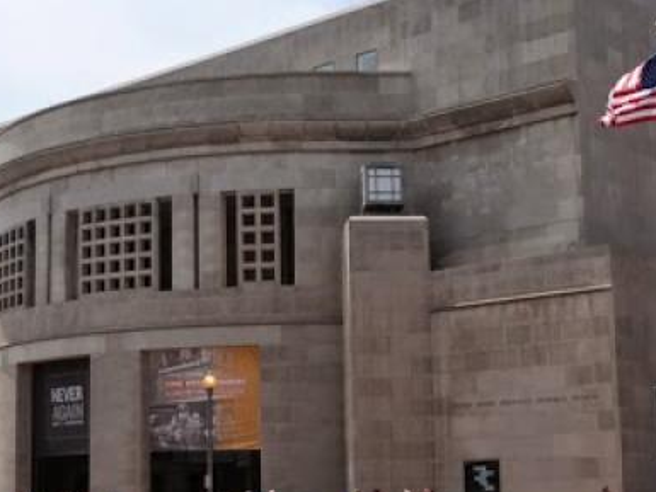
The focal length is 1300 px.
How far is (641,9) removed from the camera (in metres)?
47.0

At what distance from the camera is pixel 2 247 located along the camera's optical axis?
52320mm

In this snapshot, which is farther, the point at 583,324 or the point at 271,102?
the point at 271,102

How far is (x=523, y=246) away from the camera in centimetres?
4343

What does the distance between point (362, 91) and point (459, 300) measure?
9673 millimetres

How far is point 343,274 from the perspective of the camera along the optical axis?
146ft

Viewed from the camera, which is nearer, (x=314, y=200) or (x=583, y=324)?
(x=583, y=324)

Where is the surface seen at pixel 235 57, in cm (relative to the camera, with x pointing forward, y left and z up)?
(5566, 395, 810)

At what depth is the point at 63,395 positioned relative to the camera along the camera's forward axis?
4893 centimetres

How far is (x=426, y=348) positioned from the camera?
42.0 metres

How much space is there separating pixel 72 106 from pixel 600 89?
1976 centimetres

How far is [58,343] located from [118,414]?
163 inches

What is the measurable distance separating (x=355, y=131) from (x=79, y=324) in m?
12.4

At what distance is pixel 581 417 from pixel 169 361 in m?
15.1

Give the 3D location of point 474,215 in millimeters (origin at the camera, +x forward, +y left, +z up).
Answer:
(45046, -5030, 1049)

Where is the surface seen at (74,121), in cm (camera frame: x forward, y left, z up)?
(4949, 975, 478)

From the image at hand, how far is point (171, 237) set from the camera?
48.1 metres

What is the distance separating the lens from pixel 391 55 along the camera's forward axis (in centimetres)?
4866

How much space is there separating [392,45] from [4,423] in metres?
21.1

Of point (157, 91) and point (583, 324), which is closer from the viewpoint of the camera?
point (583, 324)

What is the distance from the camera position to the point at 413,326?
4210cm
